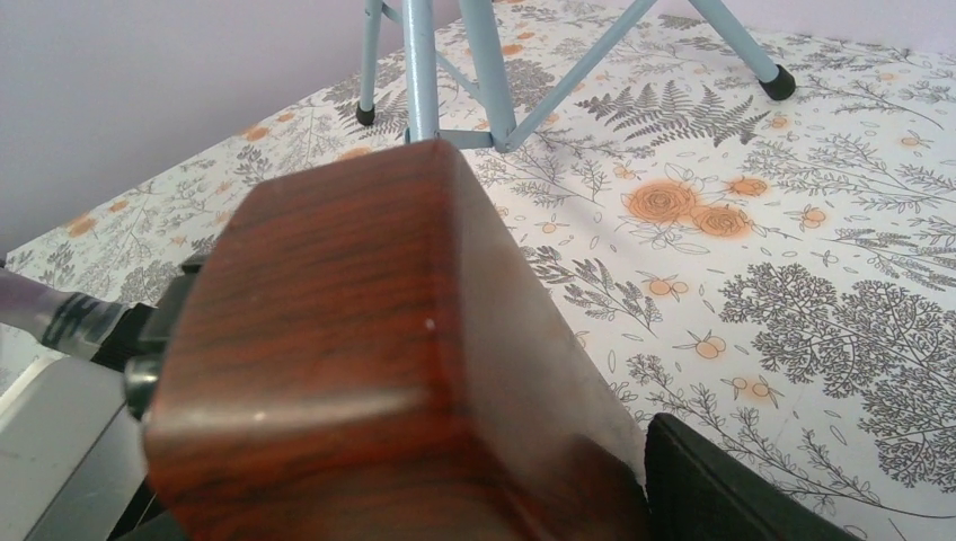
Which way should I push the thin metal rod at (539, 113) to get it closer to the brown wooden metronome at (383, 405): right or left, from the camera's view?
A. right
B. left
B

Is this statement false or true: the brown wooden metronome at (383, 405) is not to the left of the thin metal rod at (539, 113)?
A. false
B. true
A

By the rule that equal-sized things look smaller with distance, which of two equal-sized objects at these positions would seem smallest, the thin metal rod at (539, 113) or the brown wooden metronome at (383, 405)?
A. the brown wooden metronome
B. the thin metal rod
B

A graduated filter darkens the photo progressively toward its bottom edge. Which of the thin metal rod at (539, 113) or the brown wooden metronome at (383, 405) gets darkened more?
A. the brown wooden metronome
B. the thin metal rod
A

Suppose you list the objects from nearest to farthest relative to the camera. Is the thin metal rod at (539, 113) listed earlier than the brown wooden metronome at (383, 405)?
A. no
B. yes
A

